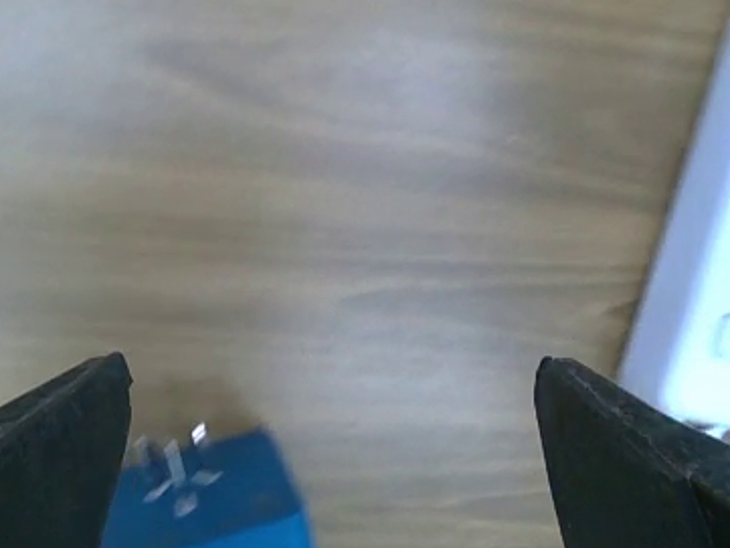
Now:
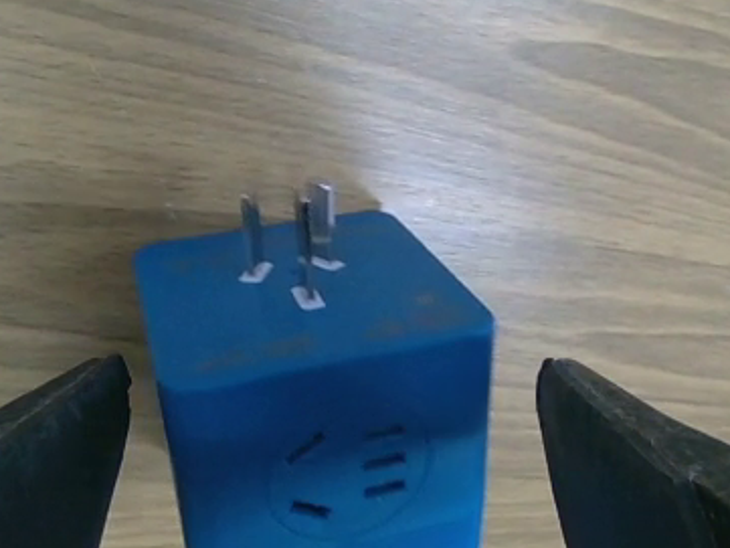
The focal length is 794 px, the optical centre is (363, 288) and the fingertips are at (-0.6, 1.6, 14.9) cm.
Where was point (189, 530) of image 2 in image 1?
out of view
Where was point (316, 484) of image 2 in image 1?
out of view
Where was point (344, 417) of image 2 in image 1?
out of view
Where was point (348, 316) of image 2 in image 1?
[209, 515]
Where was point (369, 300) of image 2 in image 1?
[219, 505]
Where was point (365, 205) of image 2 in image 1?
[245, 429]
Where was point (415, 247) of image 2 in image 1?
[271, 458]
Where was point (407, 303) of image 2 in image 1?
[251, 501]
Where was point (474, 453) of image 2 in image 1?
out of view
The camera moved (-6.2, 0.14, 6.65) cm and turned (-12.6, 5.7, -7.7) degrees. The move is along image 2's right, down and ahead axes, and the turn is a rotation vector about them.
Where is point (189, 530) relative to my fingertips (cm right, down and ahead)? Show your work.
Same point in image 1: out of view, so can't triangulate
Depth ≈ 13.3 cm
Right of the camera = (x - centre x) · depth / focal length = (189 - 363) · 13.3 / 794 = -2.9 cm
Down from the camera = (y - centre y) · depth / focal length = (530 - 288) · 13.3 / 794 = 4.1 cm
From the fingertips = (right, down, depth) - fingertips = (-2.9, 4.1, 13.3) - (-0.6, 1.6, 14.9) = (-2.3, 2.5, -1.6) cm
Is that point where the fingertips would close? maybe
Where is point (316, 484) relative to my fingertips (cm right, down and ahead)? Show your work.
Same point in image 1: out of view, so can't triangulate
Depth ≈ 13.4 cm
Right of the camera = (x - centre x) · depth / focal length = (316 - 363) · 13.4 / 794 = -0.8 cm
Down from the camera = (y - centre y) · depth / focal length = (484 - 288) · 13.4 / 794 = 3.3 cm
From the fingertips = (right, down, depth) - fingertips = (-0.8, 3.3, 13.4) - (-0.6, 1.6, 14.9) = (-0.2, 1.7, -1.5) cm
Is that point where the fingertips would close? yes
